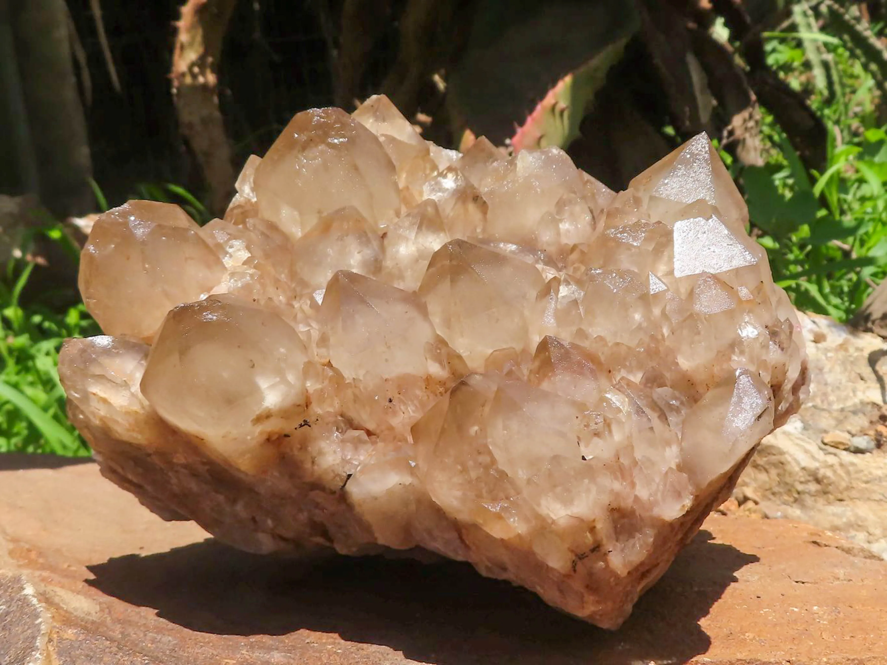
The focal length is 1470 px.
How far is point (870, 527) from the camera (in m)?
0.397
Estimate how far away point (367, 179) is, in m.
0.350
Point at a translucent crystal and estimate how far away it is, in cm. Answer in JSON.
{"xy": [437, 357], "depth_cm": 32.0}
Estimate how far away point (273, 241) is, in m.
0.345
